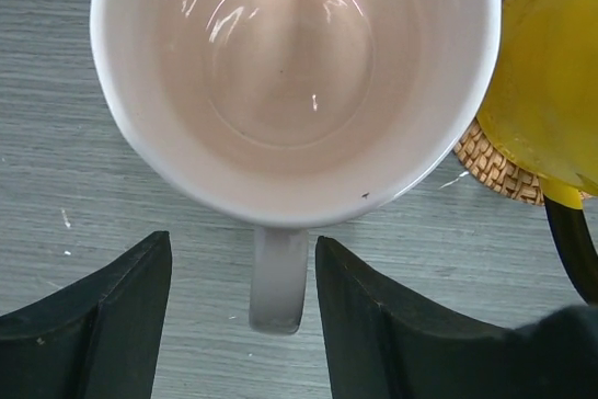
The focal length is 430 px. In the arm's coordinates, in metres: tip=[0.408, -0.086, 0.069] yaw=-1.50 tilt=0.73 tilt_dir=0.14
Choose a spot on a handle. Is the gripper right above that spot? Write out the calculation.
Handle: at (280, 280)
Going straight down, the gripper lands at: (249, 213)
Offset right in the picture: about 0.013 m
Offset up in the picture: about 0.000 m
Picture right, in the arm's axes = (cos(yaw), sin(yaw)) = (cos(-1.50), sin(-1.50)) = (0.071, -0.997)
Picture up, in the arm's axes = (-sin(yaw), cos(yaw)) = (0.997, 0.071)
Move = offset right * picture right + offset up * picture up = 0.013 * (0.071, -0.997) + 0.000 * (0.997, 0.071) = (0.001, -0.013) m
New position = tip + move = (0.408, -0.086) + (0.001, -0.013) = (0.409, -0.099) m
Distance to move = sqrt(0.001^2 + (-0.013)^2) = 0.013 m
Lined up (within 0.02 m)? 0.013 < 0.02, so yes
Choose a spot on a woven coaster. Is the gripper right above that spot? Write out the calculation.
Woven coaster: at (494, 163)
Going straight down, the gripper lands at: (249, 213)
Offset right in the picture: about 0.104 m
Offset up in the picture: about 0.027 m
Picture right, in the arm's axes = (cos(yaw), sin(yaw)) = (cos(-1.50), sin(-1.50)) = (0.071, -0.997)
Picture up, in the arm's axes = (-sin(yaw), cos(yaw)) = (0.997, 0.071)
Move = offset right * picture right + offset up * picture up = 0.104 * (0.071, -0.997) + 0.027 * (0.997, 0.071) = (0.034, -0.102) m
New position = tip + move = (0.408, -0.086) + (0.034, -0.102) = (0.442, -0.188) m
Distance to move = sqrt(0.034^2 + (-0.102)^2) = 0.108 m
Lined up (within 0.02 m)? 0.108 >= 0.02, so no
